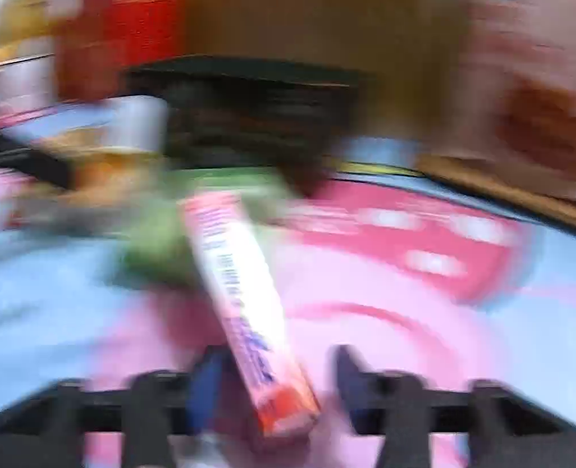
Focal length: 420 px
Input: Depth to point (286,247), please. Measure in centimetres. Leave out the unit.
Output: 24.9
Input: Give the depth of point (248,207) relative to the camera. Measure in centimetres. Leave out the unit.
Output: 26.1
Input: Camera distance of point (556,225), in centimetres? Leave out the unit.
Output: 29.8
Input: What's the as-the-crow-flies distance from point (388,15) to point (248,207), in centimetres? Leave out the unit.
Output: 32.9
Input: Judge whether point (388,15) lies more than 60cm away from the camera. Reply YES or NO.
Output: NO
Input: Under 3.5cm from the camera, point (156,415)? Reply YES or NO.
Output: NO
